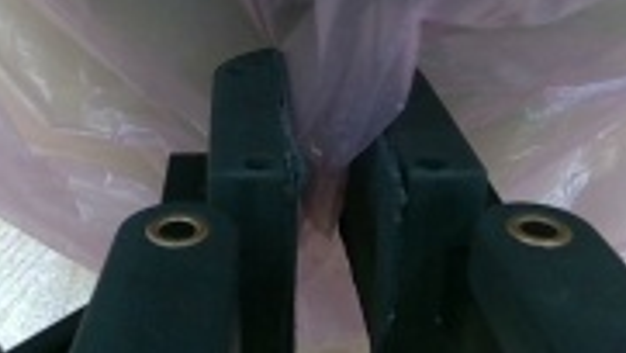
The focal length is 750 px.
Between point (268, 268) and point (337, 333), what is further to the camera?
point (337, 333)

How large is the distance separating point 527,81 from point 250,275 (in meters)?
0.071

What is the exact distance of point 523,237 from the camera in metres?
0.075

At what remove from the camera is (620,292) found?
0.067 metres

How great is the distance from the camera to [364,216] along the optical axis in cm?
9.4

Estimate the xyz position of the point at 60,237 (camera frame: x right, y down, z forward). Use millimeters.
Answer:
(-45, 11, 132)

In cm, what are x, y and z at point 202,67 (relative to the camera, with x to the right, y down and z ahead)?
(-1.8, -1.8, 12.2)

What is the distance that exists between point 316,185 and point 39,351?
0.045 m

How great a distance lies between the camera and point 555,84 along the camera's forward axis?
0.433ft

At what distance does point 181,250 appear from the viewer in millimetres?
70

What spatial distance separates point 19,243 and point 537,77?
96 millimetres

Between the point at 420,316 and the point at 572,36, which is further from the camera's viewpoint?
the point at 572,36

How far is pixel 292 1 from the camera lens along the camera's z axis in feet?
0.366

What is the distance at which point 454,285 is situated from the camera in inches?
3.31

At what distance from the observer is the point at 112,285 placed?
6.5 cm

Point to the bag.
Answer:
(306,160)

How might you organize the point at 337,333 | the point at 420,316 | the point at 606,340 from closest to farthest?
the point at 606,340, the point at 420,316, the point at 337,333

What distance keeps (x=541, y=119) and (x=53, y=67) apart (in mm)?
85
